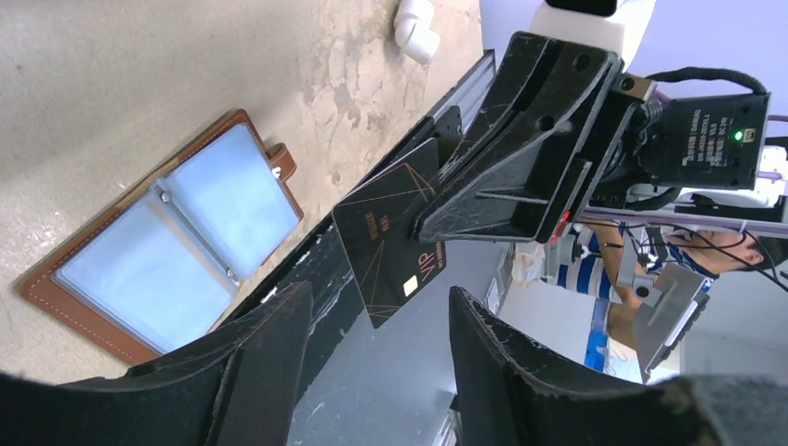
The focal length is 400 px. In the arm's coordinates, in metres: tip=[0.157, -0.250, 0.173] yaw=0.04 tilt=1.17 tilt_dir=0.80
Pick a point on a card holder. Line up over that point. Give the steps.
Card holder: at (137, 282)
Spot straight below the gripper: (146, 245)
Gap right in the picture ≈ -0.006 m
Gap up in the picture ≈ -0.021 m
Picture right, in the arm's axes = (cos(yaw), sin(yaw)) = (cos(0.04), sin(0.04)) = (0.999, 0.040)
Picture up, in the arm's axes = (-sin(yaw), cos(yaw)) = (-0.040, 0.999)
Move = gap right * picture right + gap up * picture up = -0.006 * (0.999, 0.040) + (-0.021) * (-0.040, 0.999) = (-0.005, -0.021) m
New position = tip + move = (0.157, -0.250) + (-0.005, -0.021) = (0.152, -0.271) m
Length of the move = sqrt((-0.005)^2 + (-0.021)^2) = 0.022 m
Lined up already (within 0.02 m)? 0.022 >= 0.02, so no
